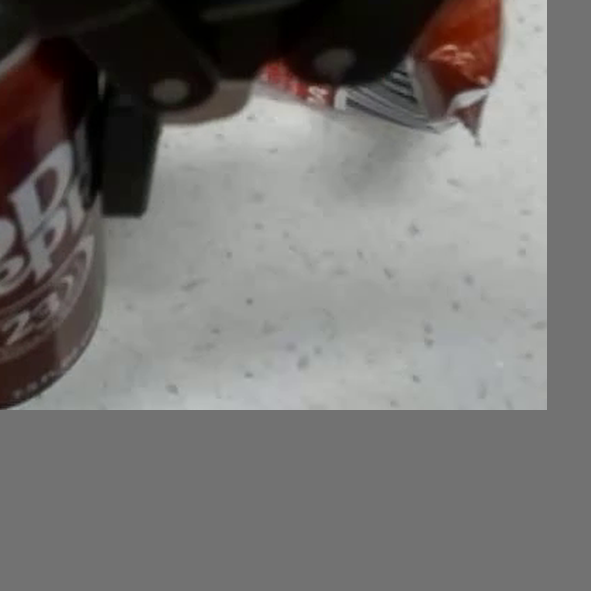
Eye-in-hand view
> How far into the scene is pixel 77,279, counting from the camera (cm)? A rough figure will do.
17
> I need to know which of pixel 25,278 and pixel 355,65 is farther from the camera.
pixel 25,278
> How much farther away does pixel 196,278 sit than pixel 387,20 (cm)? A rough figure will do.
14
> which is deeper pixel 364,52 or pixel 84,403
pixel 84,403
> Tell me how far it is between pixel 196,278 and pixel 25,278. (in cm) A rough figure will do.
10
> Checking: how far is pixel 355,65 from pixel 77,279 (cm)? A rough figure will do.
7
